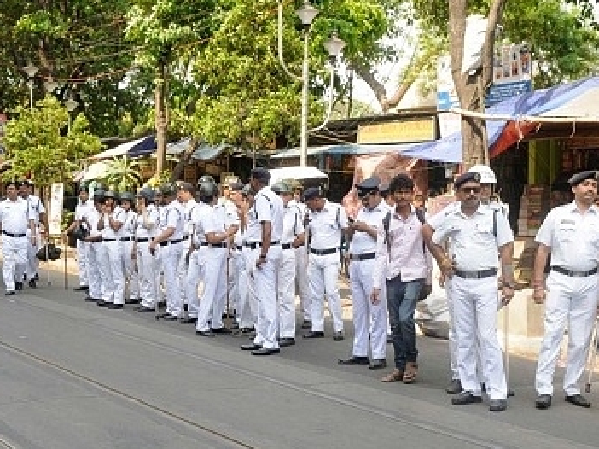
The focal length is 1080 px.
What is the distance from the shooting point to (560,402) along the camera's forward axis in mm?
9426

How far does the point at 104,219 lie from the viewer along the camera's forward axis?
17.3 metres

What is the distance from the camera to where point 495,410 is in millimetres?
8884

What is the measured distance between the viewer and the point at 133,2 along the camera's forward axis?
27.3 metres

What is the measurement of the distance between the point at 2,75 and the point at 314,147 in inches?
717

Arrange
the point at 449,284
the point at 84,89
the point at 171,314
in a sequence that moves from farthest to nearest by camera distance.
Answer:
the point at 84,89 → the point at 171,314 → the point at 449,284

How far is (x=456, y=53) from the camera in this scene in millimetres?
16935

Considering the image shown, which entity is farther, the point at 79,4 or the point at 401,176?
the point at 79,4

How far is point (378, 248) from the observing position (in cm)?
1129

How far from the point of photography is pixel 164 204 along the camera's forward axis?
15942mm

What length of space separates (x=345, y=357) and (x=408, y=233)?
7.66ft

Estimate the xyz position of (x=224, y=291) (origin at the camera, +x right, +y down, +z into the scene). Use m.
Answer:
(-0.95, 0.84, 13.67)

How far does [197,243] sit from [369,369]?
12.7 feet

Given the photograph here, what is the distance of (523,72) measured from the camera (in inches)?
887

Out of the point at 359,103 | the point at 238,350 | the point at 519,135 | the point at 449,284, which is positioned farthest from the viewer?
the point at 359,103

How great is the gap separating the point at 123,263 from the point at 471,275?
28.9ft

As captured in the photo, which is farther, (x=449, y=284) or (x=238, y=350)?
(x=238, y=350)

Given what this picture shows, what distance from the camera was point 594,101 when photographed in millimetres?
17360

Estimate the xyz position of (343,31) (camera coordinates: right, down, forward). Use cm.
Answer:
(120, -523, 2936)

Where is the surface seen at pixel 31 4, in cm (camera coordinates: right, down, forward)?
(-808, -664, 3238)

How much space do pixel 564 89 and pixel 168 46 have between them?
1002 cm

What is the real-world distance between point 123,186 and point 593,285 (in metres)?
20.7
